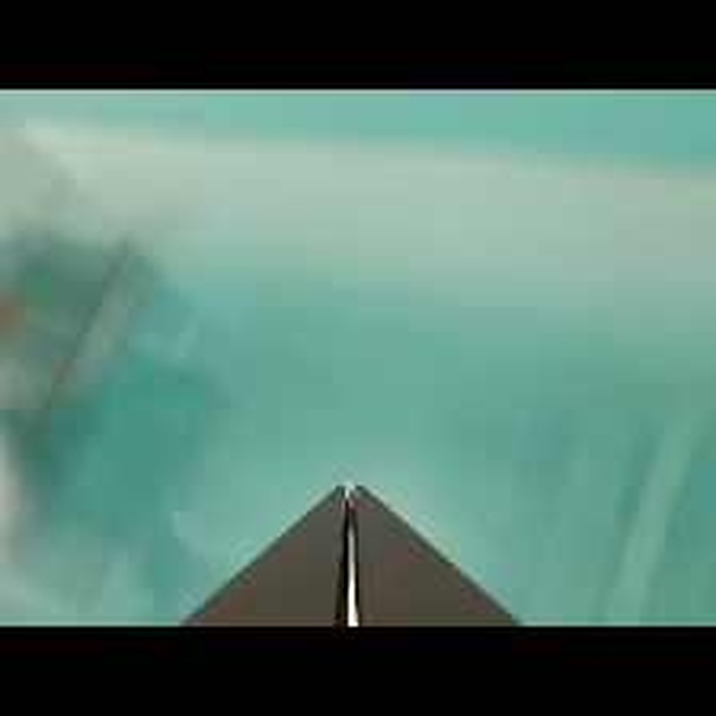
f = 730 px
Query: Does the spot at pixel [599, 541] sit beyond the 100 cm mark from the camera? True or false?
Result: False.
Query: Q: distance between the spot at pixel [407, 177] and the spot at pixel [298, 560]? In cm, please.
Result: Approximately 52 cm.
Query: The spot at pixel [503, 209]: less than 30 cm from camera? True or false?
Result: False.
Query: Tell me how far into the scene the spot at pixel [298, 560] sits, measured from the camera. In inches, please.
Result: Approximately 5 in.
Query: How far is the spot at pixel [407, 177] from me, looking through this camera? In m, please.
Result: Approximately 0.60 m.
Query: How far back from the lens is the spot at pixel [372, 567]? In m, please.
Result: Approximately 0.13 m.
